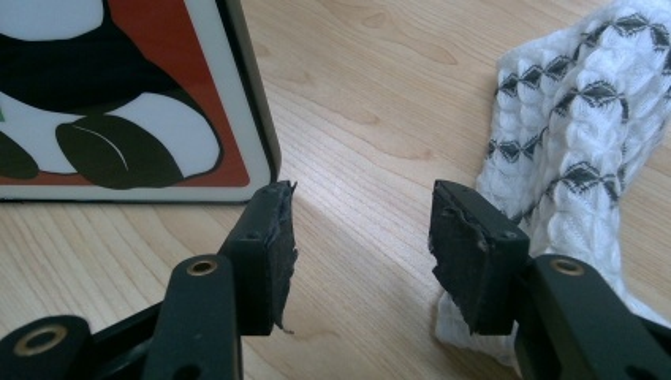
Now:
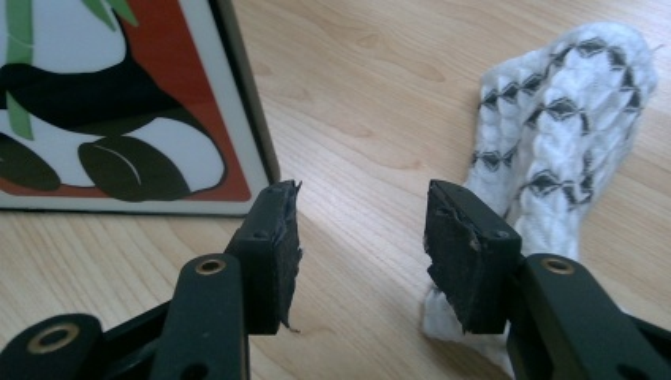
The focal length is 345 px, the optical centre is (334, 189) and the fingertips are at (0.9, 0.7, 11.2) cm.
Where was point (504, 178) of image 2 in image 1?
[524, 170]
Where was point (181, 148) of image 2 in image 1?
[172, 129]
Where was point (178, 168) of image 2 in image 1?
[169, 151]
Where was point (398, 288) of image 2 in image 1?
[407, 289]
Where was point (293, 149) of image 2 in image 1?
[293, 137]
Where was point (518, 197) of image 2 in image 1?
[548, 192]
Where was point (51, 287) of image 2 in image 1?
[30, 284]
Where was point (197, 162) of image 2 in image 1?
[190, 144]
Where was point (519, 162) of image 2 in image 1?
[547, 153]
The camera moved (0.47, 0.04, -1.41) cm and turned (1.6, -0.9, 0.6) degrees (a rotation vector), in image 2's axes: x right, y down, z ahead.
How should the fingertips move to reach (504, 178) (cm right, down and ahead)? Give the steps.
In image 1: (524, 170)
Lens distortion: small
With the camera's turn undone = (524, 170) rotated by (-1.6, 0.9, -0.6) degrees = (531, 177)
Parallax in x = 531 - 504 = 27 px
Pixels from centre = 531 - 334 = 197 px
Depth = (focal length * move right - pixels from centre * move ahead) / parallax = (345 * 0.47 - 197 * (-1.41)) / 27 = (162.15 - (-277.77)) / 27 = 439.92 / 27 = 16.3 cm
Right of the camera = (x - centre x) * depth / focal length = (504 - 334) * 16.3 / 345 = 8.0 cm
Down from the camera = (y - centre y) * depth / focal length = (178 - 189) * 16.3 / 345 = -0.5 cm
Offset = (right, down, depth) - fingertips = (8.0, -0.5, 16.3) - (0.9, 0.7, 11.2) = (7.1, -1.2, 5.1) cm
Would the fingertips close on that exact spot? no
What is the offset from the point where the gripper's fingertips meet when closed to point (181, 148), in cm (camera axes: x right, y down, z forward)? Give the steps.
In image 1: (172, 129)
Lens distortion: small
With the camera's turn undone = (172, 129) rotated by (-1.6, 0.9, -0.6) degrees = (179, 141)
Parallax in y = 141 - 148 = -7 px, too small to triangulate
Depth by eye ~ 14.9 cm
Right of the camera = (x - centre x) * depth / focal length = (181 - 334) * 14.9 / 345 = -6.6 cm
Down from the camera = (y - centre y) * depth / focal length = (148 - 189) * 14.9 / 345 = -1.8 cm
Offset = (right, down, depth) - fingertips = (-6.6, -1.8, 14.9) - (0.9, 0.7, 11.2) = (-7.5, -2.5, 3.7) cm
Would the fingertips close on that exact spot? no
